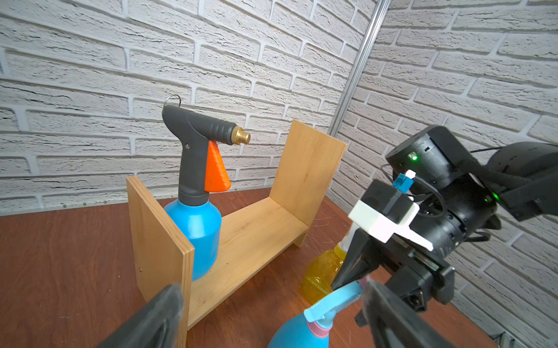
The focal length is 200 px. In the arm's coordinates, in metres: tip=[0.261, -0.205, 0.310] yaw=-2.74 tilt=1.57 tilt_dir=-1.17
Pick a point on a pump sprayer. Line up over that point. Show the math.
Pump sprayer: pixel (198, 129)
Where the gripper would land: below the image
Gap right in the image ≈ -0.095 m
Gap up in the image ≈ 0.170 m
Image right, in the arm's axes = (cos(yaw), sin(yaw)) = (cos(-2.74), sin(-2.74)) = (-0.920, -0.391)
Image up, in the arm's axes = (-sin(yaw), cos(yaw)) = (0.391, -0.920)
Move = gap right * image right + gap up * image up = -0.095 * (-0.920, -0.391) + 0.170 * (0.391, -0.920) = (0.154, -0.119) m
New position = tip + move = (0.261, -0.205) + (0.154, -0.119) = (0.415, -0.324) m
Length of the move = sqrt(0.154^2 + (-0.119)^2) = 0.195 m
Lined up before moving (within 0.02 m)? 0.195 >= 0.02, so no
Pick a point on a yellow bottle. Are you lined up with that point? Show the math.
Yellow bottle: pixel (324, 267)
Where the gripper would land: below the image
Gap right in the image ≈ 0.165 m
Gap up in the image ≈ 0.221 m
Image right, in the arm's axes = (cos(yaw), sin(yaw)) = (cos(-2.74), sin(-2.74)) = (-0.920, -0.391)
Image up, in the arm's axes = (-sin(yaw), cos(yaw)) = (0.391, -0.920)
Move = gap right * image right + gap up * image up = 0.165 * (-0.920, -0.391) + 0.221 * (0.391, -0.920) = (-0.065, -0.268) m
New position = tip + move = (0.261, -0.205) + (-0.065, -0.268) = (0.196, -0.473) m
Length of the move = sqrt((-0.065)^2 + (-0.268)^2) = 0.276 m
Lined up (within 0.02 m)? 0.276 >= 0.02, so no
